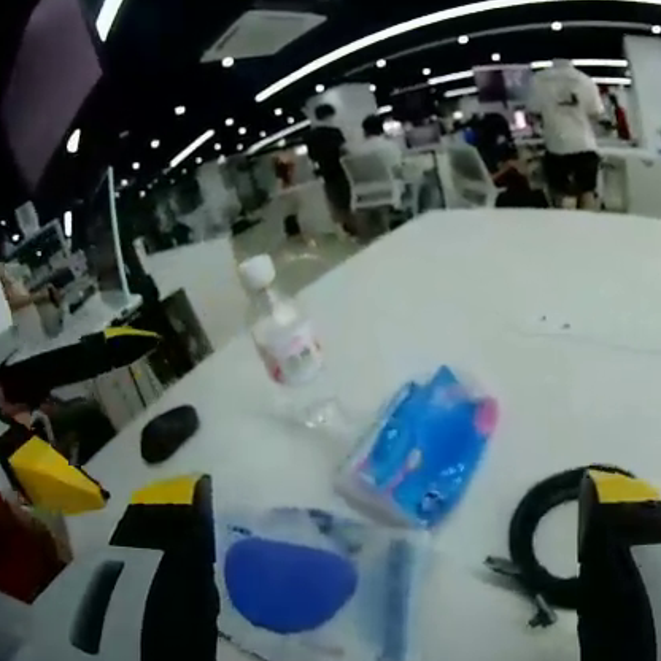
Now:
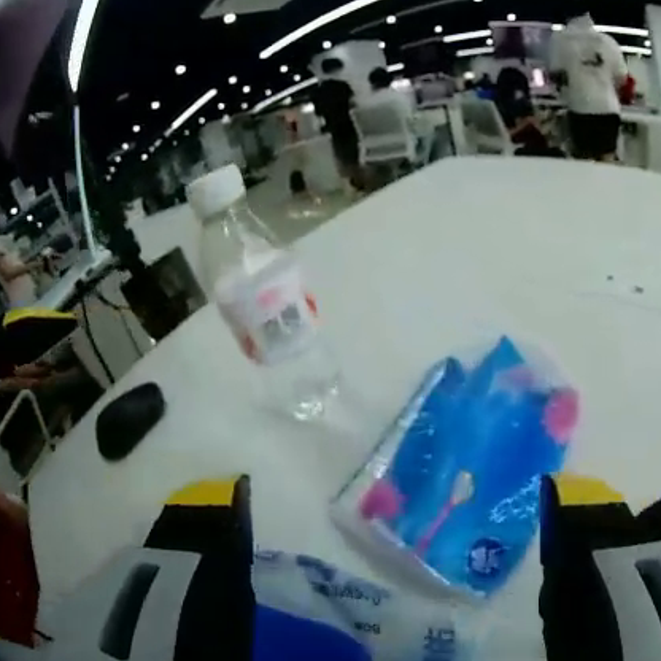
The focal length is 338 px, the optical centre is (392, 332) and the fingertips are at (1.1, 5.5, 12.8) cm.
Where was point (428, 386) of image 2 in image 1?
[397, 401]
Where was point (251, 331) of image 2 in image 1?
[280, 362]
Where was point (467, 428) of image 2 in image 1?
[420, 426]
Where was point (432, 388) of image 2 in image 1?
[401, 402]
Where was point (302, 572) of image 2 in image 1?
[311, 519]
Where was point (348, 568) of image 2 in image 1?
[342, 514]
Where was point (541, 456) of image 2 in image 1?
[472, 443]
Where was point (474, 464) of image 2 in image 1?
[422, 446]
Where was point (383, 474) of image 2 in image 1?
[366, 457]
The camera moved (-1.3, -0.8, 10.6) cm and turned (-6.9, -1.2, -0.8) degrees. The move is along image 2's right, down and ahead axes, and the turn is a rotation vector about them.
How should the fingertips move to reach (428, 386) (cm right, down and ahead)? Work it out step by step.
Match in image 1: (397, 401)
Lens distortion: small
Corrected for the turn = (397, 401) rotated by (6.9, 1.2, 0.8) degrees = (403, 360)
Disparity in y = 360 - 386 = -26 px
Pixels from centre = 360 - 332 = 28 px
Depth = (focal length × move down - pixels from centre × move ahead) / disparity = (338 × (-0.8) - 28 × 10.6) / (-26) = (-270.4 - 296.8) / (-26) = -567.2 / (-26) = 21.8 cm
Right of the camera = (x - centre x) × depth / focal length = (428 - 392) × 21.8 / 338 = 2.3 cm
Down from the camera = (y - centre y) × depth / focal length = (386 - 332) × 21.8 / 338 = 3.5 cm
Offset = (right, down, depth) - fingertips = (2.3, 3.5, 21.8) - (1.1, 5.5, 12.8) = (1.2, -2.0, 9.0) cm
If I closed now, would that point be between the fingertips? no
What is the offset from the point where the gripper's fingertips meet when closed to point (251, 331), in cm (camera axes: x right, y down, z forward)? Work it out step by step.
Match in image 1: (280, 362)
Lens distortion: small
Corrected for the turn = (280, 362) rotated by (6.9, 1.2, 0.8) degrees = (288, 320)
Disparity in x = 288 - 251 = 37 px
Pixels from centre = 288 - 392 = -104 px
Depth = (focal length × move right - pixels from centre × move ahead) / disparity = (338 × (-1.3) - (-104) × 10.6) / 37 = (-439.4 - (-1102.4)) / 37 = 663 / 37 = 17.9 cm
Right of the camera ≈ -8.0 cm
Down from the camera ≈ 0.0 cm
Offset = (right, down, depth) - fingertips = (-8.0, 0.0, 17.9) - (1.1, 5.5, 12.8) = (-9.1, -5.5, 5.1) cm
If I closed now, would that point be between the fingertips? no
